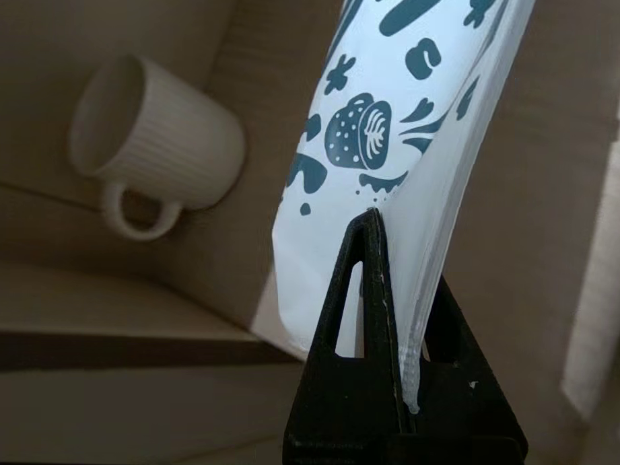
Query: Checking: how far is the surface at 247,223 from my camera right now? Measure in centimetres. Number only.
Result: 33.6
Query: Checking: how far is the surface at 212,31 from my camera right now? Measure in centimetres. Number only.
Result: 40.5
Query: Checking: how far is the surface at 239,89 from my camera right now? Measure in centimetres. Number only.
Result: 38.1
